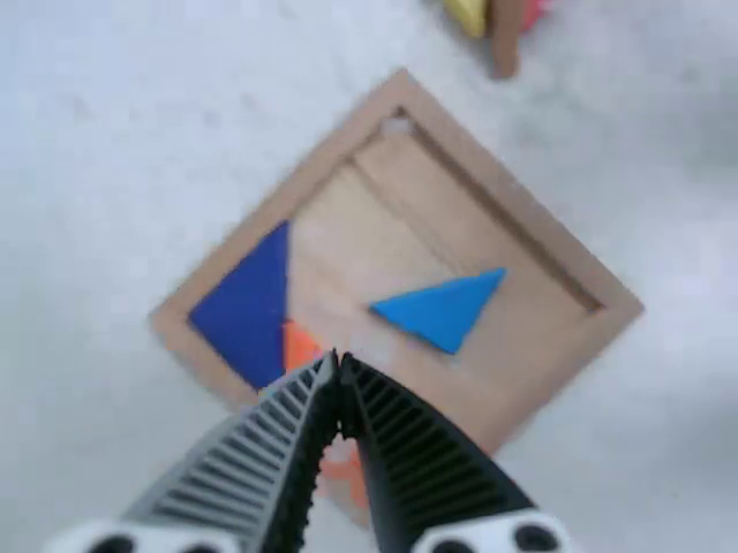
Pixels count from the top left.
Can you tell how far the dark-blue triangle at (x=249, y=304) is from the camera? 17.5 centimetres.
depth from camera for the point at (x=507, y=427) 17.6 centimetres.
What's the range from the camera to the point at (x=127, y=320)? 18.2 centimetres.
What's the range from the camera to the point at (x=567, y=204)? 16.7 centimetres.
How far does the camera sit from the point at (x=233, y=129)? 17.2 centimetres.
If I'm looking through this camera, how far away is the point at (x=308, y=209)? 17.0 centimetres.
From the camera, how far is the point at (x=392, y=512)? 8.7 centimetres.
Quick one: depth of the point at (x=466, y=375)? 17.4 centimetres.
